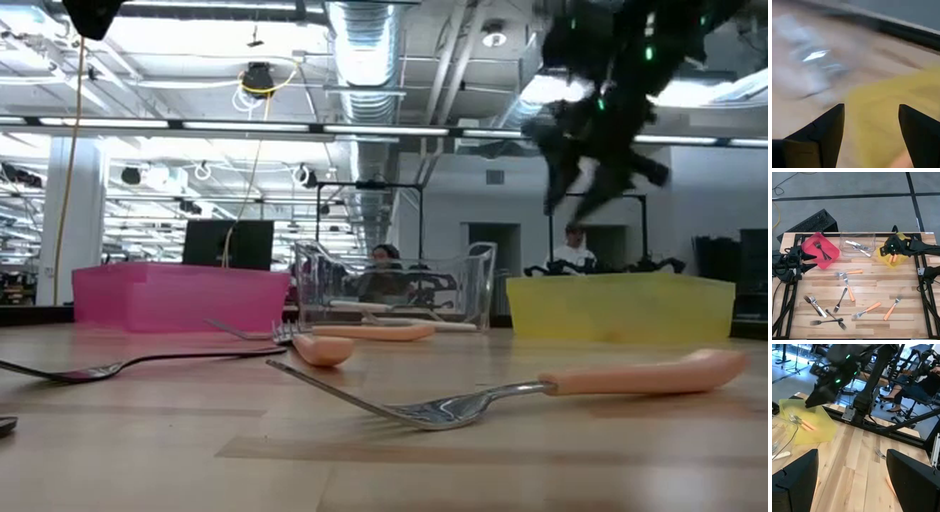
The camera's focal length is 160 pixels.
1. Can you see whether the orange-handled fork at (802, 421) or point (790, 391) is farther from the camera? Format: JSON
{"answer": "point (790, 391)"}
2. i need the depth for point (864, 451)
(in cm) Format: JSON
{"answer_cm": 66.9}
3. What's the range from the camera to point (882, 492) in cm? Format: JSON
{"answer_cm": 51.8}
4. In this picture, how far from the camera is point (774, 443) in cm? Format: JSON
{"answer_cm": 53.4}
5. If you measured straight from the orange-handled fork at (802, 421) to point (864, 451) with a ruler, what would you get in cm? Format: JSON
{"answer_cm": 30.3}
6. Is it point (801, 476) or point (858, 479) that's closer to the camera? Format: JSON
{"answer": "point (801, 476)"}
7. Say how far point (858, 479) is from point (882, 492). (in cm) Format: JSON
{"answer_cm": 8.3}
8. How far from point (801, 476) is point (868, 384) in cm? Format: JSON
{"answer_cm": 69.7}
